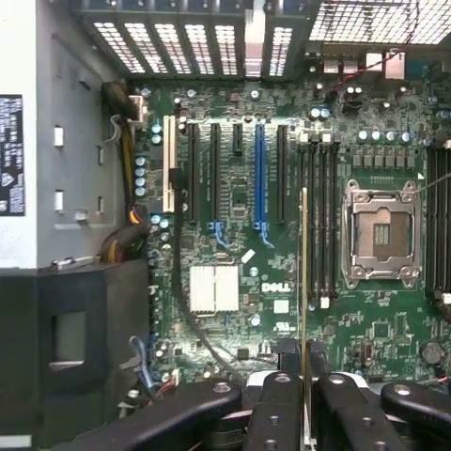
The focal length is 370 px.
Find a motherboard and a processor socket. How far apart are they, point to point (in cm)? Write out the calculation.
Motherboard: at (353, 154), depth ≈ 35.1 cm
Processor socket: at (381, 220), depth ≈ 35.1 cm
Offset across the image ≈ 6.8 cm
Depth offset = 35.1 - 35.1 = 0.0 cm
Distance = √(offset across the image² + depth offset²) = √(6.8² + 0.0²) = 6.8 cm
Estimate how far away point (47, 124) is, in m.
0.21
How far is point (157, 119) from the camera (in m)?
0.34
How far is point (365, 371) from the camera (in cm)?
35.5
